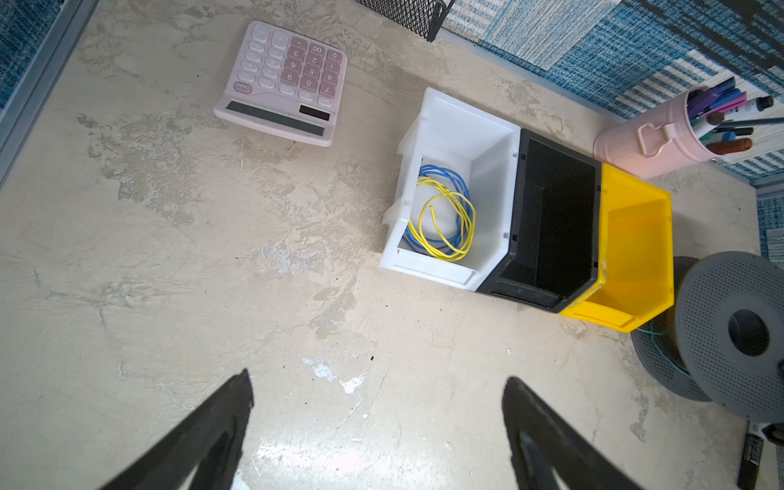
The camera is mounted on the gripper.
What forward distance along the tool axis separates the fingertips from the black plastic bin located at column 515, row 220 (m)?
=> ~0.205 m.
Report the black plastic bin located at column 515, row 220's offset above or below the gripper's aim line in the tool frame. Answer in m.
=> Down: 0.028 m.
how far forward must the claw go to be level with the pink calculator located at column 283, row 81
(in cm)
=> ~29.2 cm.
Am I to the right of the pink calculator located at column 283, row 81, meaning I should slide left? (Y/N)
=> Y.
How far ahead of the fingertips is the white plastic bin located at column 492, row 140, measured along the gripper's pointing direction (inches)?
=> ~11.1 in.
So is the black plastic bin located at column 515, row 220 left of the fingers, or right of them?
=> Right.
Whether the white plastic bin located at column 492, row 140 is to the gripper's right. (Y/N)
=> Y.
